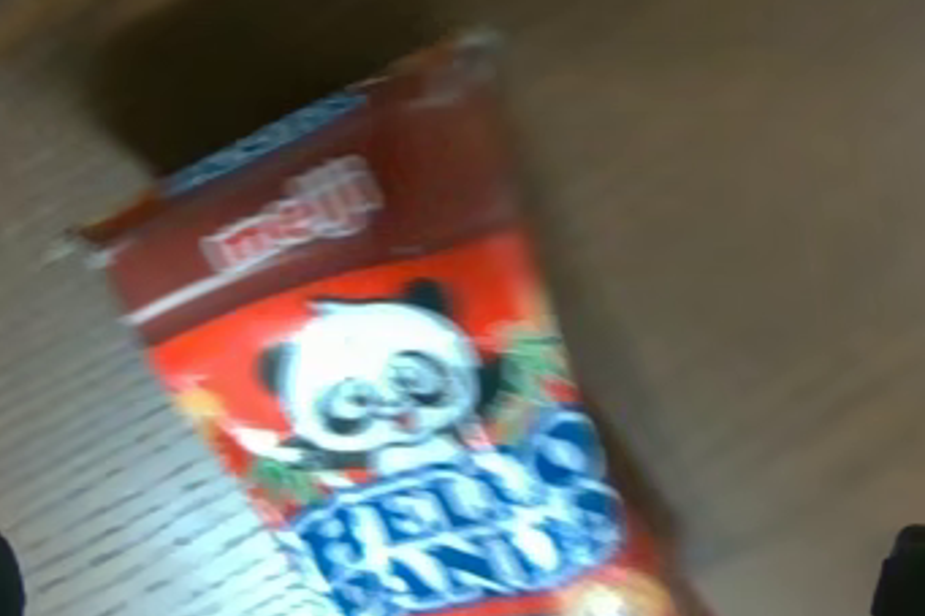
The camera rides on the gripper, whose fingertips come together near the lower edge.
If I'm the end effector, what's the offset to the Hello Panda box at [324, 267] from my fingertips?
Left: 0.7 inches / up: 0.8 inches / forward: 1.7 inches.
